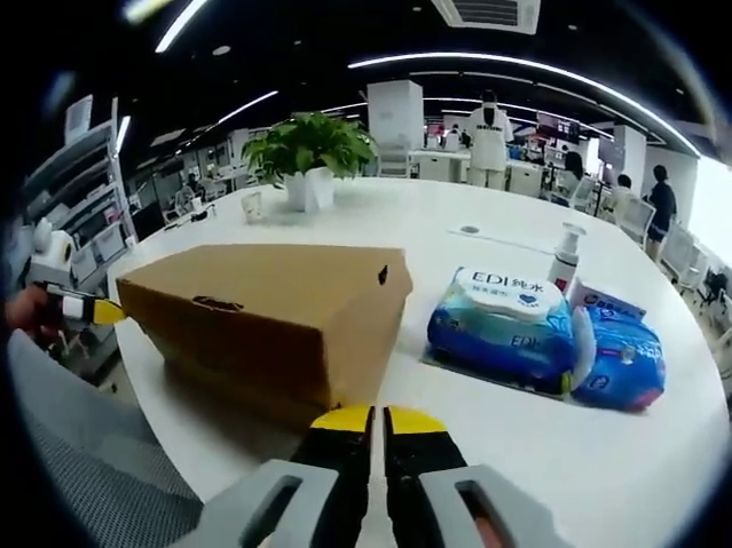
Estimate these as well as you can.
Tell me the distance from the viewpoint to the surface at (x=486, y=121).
around 1991 mm

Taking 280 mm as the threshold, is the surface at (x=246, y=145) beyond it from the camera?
yes

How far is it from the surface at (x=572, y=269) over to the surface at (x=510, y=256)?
around 186 mm

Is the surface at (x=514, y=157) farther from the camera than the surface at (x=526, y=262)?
yes

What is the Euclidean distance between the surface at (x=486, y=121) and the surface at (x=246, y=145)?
around 2507 mm

